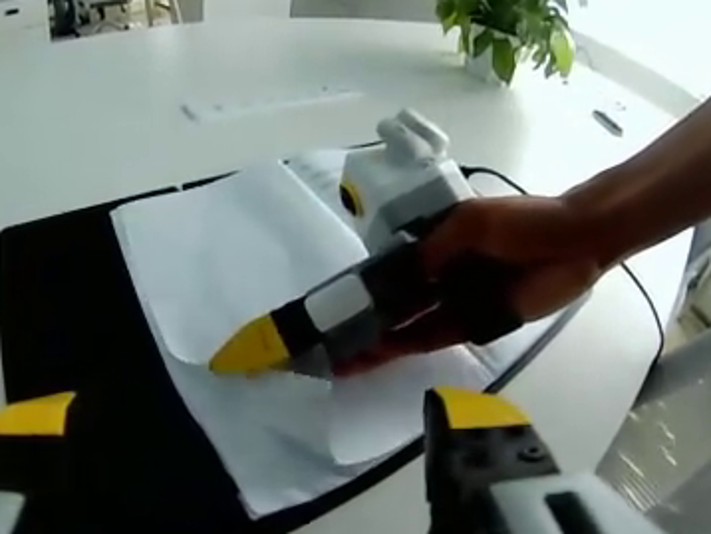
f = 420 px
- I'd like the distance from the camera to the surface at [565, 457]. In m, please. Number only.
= 0.250
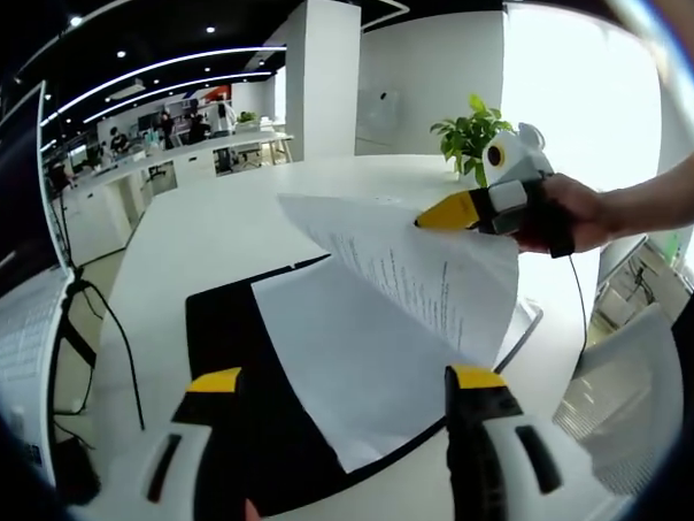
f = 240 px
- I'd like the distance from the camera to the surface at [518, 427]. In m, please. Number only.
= 0.048
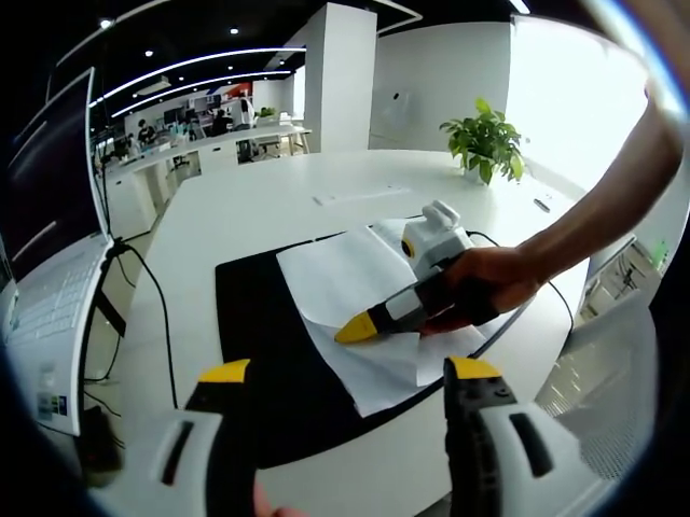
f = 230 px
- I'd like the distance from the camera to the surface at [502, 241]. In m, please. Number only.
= 0.449
